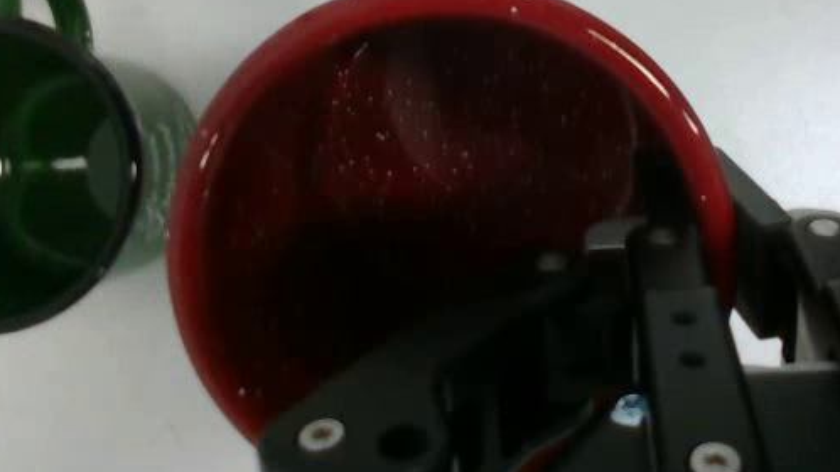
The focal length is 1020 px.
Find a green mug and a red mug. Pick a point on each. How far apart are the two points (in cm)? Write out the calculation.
Green mug: at (85, 137), depth ≈ 36.5 cm
Red mug: at (437, 128), depth ≈ 22.8 cm
Offset in the image plane ≈ 13.7 cm
Depth offset = 36.5 - 22.8 = 13.7 cm
Straight-line distance = √(offset in the image plane² + depth offset²) = √(13.7² + 13.7²) = 19.4 cm
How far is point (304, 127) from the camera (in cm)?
21.4
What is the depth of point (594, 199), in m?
0.228
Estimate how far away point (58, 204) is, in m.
0.362
